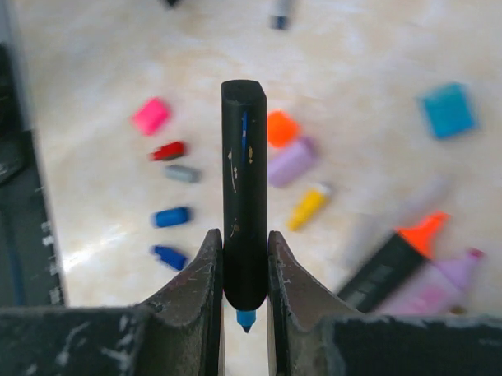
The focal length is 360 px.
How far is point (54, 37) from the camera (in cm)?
44.1
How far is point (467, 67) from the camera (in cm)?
23.5
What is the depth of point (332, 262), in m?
0.254
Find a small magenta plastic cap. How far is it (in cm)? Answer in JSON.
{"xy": [150, 118], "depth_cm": 33.3}
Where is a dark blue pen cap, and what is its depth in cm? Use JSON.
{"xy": [171, 256], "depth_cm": 30.4}
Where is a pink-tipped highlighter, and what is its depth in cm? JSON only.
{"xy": [433, 293], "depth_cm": 21.2}
